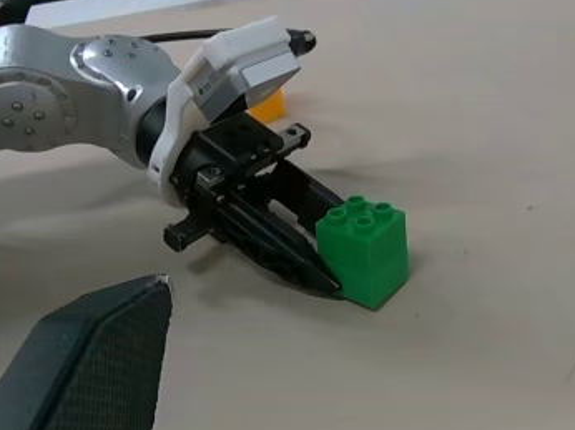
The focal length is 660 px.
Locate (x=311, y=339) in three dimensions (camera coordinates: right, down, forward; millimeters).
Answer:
(11, 55, 288)

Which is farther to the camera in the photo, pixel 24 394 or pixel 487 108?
pixel 487 108

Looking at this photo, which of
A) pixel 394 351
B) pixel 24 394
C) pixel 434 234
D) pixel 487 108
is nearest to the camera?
pixel 24 394

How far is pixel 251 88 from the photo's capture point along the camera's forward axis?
30.2 cm

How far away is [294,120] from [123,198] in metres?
0.134

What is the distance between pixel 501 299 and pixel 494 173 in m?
0.114

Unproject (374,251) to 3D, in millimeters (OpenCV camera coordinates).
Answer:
(38, 16, 287)

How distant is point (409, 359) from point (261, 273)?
0.093 meters

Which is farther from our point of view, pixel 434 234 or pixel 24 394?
pixel 434 234

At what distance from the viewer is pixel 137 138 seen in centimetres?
35.3

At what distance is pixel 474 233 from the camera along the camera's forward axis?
335 mm

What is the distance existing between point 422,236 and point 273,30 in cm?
12.8

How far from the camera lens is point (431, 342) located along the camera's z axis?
275 millimetres

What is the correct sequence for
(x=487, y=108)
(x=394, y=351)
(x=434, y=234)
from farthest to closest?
1. (x=487, y=108)
2. (x=434, y=234)
3. (x=394, y=351)

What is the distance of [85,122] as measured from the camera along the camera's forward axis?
0.356 meters

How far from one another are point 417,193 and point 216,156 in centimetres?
12.2

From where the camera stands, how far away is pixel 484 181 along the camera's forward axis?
376 mm

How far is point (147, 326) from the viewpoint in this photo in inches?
3.54

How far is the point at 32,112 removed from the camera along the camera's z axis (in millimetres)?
347

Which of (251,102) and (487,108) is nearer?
(251,102)

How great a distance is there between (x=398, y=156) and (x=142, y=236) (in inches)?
6.39

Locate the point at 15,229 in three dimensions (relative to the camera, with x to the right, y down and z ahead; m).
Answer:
(-0.160, 0.009, 0.400)

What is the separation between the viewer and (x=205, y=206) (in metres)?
0.324
